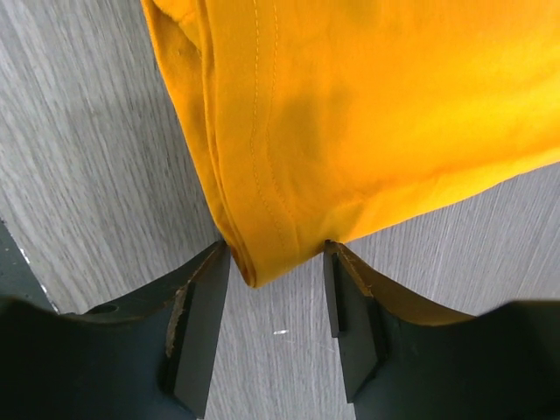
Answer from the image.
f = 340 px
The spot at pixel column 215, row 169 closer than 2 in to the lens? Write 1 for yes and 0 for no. 0
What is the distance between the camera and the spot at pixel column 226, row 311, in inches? 6.8 in
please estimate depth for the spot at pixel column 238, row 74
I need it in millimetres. 110 mm
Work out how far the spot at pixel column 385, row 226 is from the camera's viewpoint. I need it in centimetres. 17.0 cm
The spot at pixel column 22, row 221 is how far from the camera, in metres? 0.119 m
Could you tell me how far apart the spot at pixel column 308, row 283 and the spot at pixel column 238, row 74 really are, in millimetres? 112 mm
